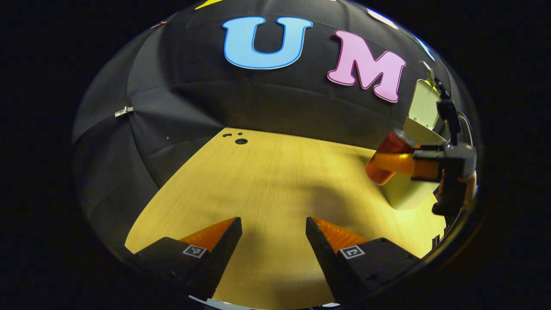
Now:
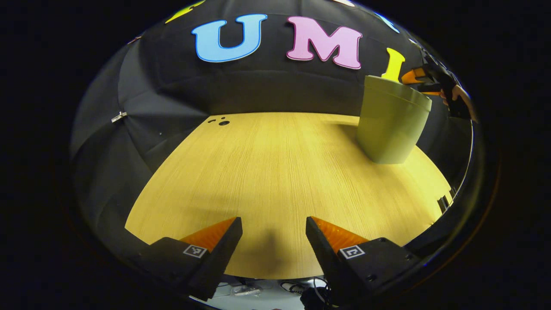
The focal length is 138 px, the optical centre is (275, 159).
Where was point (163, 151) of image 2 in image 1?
[167, 157]
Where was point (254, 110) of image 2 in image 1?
[276, 131]
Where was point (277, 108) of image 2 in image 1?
[301, 132]
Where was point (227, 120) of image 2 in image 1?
[245, 138]
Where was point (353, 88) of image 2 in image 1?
[383, 123]
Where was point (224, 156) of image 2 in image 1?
[240, 189]
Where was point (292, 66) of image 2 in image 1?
[328, 89]
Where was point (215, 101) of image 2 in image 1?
[234, 113]
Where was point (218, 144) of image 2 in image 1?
[234, 169]
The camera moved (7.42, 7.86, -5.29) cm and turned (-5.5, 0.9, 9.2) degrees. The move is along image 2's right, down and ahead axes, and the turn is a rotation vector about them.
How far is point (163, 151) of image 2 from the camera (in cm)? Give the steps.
Match in image 1: (167, 157)
Lens distortion: too large to triangulate
Depth by eye ≈ 60.7 cm
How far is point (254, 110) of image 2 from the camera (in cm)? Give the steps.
Match in image 1: (276, 131)
Lens distortion: too large to triangulate
Depth by eye ≈ 67.1 cm
